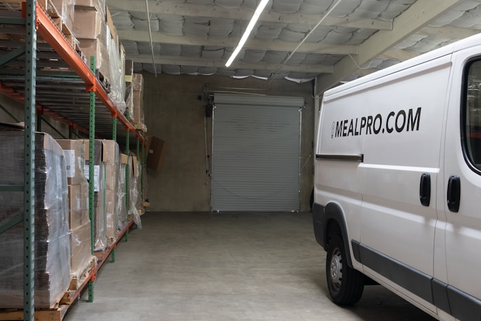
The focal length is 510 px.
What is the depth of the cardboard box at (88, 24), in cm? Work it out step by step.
Edges: (86, 7), (86, 39)
Real size ~ 29.8 cm
Apparent size = 39 - 7 = 32 px
Distance = focal length * real size / apparent size = 510 * 29.8 / 32 = 474.9 cm
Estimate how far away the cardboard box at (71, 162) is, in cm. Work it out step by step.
Edges: (69, 139), (81, 183)
Real size ~ 38.9 cm
Apparent size = sqrt((81 - 69)**2 + (183 - 139)**2) = 46 px
Distance = focal length * real size / apparent size = 510 * 38.9 / 46 = 431.3 cm
